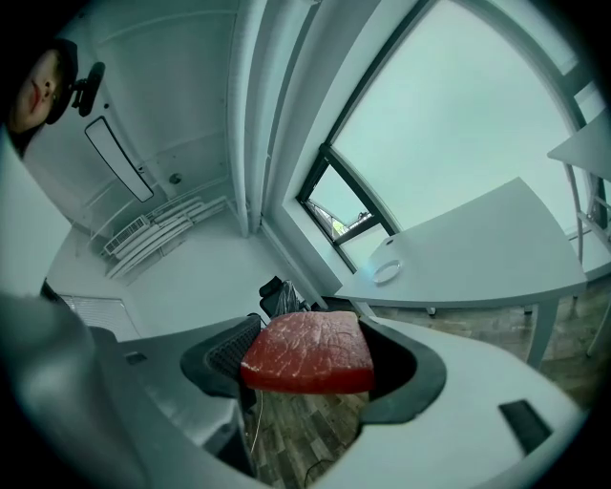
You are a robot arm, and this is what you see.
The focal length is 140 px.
how much farther is the spot at pixel (326, 286) compared to the spot at pixel (370, 159)
Give it in metres.
Answer:
It's 1.41 meters deeper.
Determine whether the spot at pixel (325, 201) is located at a distance greater than 4 meters from the camera. True or false?
Answer:
false
what depth is the spot at pixel (225, 151) at
Give it in metres.
Answer:
It's about 2.07 meters away.
What is the depth value of the spot at pixel (311, 204)? Give it in metres.
Answer:
It's about 2.09 meters away.
So how far away from us is the spot at pixel (401, 289) in this picture? Give it in metres.
Answer:
It's roughly 0.43 meters from the lens.
What's the camera's distance to the spot at pixel (304, 256)? Give it in metres.
Answer:
Maybe 2.45 meters.
Distance between the spot at pixel (326, 286) and the spot at pixel (325, 201) please
Give it in metres.
Answer:
My estimate is 1.43 meters.
